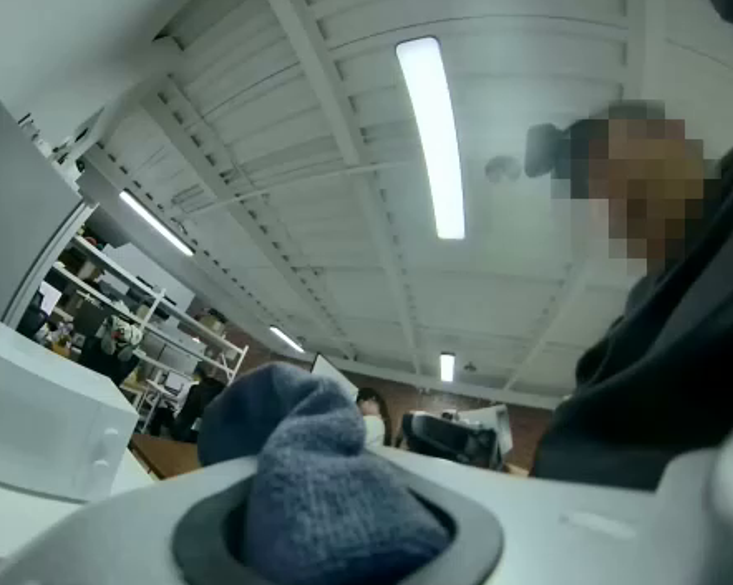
Say how far pixel (x=503, y=401) is from pixel (x=211, y=121).
[A] 17 ft
[B] 33 ft
[C] 5 ft
[D] 9 ft
A
Need depth of pixel (x=211, y=121) from the camera. A rough figure will do.
5 ft
Could you work out the distance between pixel (x=274, y=103) and pixel (x=441, y=174)?
[A] 4 ft
[B] 6 ft
[C] 8 ft
[D] 12 ft
A
Which one's further back, pixel (x=189, y=136) or pixel (x=262, y=108)?
[A] pixel (x=189, y=136)
[B] pixel (x=262, y=108)
A
